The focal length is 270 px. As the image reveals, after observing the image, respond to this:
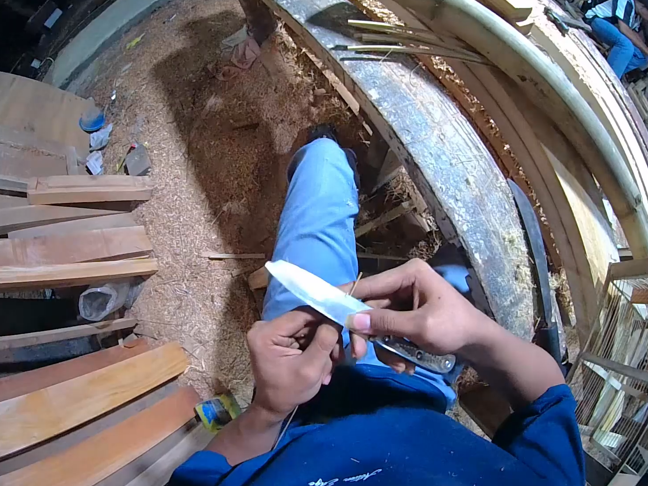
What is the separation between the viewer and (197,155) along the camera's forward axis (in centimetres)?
98.8

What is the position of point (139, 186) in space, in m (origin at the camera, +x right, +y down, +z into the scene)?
(-0.759, -0.239, 0.918)

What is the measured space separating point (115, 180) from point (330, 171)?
37.80 inches

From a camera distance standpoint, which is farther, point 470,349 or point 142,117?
point 142,117

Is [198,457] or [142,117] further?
[142,117]

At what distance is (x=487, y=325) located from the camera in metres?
0.215

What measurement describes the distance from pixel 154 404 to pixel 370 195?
101.6 cm

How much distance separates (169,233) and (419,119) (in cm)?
93.9

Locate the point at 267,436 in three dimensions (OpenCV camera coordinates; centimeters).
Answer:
(-6.3, 22.5, 25.2)

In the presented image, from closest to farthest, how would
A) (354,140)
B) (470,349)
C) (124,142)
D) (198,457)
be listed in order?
(470,349)
(198,457)
(354,140)
(124,142)

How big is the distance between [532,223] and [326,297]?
0.354m

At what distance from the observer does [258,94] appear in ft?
3.315

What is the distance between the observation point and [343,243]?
42.3 cm

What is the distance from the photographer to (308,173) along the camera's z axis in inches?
16.58

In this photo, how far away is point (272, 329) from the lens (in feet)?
0.721

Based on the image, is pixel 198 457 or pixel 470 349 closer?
pixel 470 349

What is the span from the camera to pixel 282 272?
0.219m

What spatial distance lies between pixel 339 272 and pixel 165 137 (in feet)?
3.591

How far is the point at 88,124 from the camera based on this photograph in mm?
1081

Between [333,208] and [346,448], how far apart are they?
338mm

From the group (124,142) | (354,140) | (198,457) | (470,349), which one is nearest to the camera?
(470,349)

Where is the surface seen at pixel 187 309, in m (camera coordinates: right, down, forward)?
(-0.491, 0.243, 0.873)

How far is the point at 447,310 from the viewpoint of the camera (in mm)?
201
